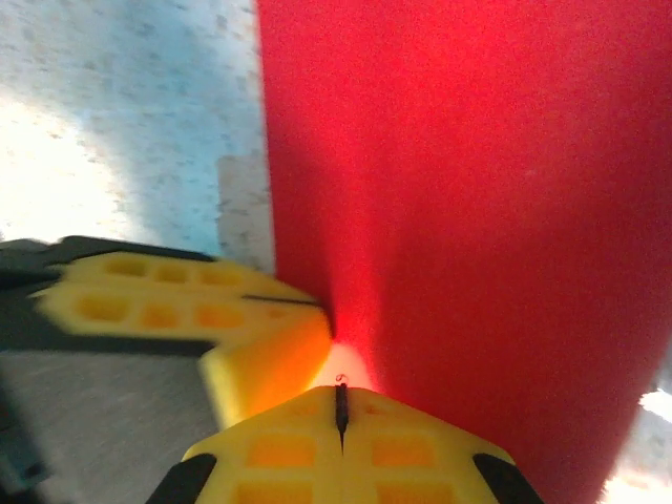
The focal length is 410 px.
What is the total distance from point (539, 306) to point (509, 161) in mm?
28

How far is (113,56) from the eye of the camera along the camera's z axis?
128 millimetres

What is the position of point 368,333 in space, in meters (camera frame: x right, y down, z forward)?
(0.008, 0.020, 0.106)

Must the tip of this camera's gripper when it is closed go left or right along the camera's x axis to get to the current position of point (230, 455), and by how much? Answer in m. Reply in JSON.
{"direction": "left", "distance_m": 0.018}

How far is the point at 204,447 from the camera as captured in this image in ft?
0.212

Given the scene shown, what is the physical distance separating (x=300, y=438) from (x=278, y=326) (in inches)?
1.17

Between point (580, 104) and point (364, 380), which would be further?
point (364, 380)

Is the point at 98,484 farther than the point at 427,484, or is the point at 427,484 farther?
the point at 98,484

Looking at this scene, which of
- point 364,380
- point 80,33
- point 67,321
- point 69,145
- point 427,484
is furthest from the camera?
point 69,145

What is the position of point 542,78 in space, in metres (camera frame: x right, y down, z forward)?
(0.032, -0.027, 0.063)

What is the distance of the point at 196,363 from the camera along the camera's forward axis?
7.7 centimetres

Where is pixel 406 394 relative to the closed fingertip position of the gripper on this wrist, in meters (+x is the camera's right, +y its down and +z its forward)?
(0.016, 0.001, 0.013)

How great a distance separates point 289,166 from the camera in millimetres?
101

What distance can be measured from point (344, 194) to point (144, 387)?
0.057 m

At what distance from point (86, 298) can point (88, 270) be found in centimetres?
1.4

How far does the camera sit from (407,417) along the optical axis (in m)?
0.074

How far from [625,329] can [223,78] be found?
0.336 ft

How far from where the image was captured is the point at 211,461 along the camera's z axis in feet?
0.200

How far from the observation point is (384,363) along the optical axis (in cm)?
10.7

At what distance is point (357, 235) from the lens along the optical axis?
0.316 ft

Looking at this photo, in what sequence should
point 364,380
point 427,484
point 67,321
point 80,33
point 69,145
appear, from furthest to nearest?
point 69,145, point 80,33, point 364,380, point 67,321, point 427,484

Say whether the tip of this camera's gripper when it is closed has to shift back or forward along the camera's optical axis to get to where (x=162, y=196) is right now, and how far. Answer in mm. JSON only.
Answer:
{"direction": "forward", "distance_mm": 49}

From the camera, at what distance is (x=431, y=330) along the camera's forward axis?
9.4 cm

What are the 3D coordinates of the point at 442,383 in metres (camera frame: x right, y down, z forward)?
(0.025, 0.030, 0.097)

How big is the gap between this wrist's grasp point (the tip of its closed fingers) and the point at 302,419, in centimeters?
2.1

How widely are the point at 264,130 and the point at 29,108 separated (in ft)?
0.482

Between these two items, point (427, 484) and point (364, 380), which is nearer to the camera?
point (427, 484)
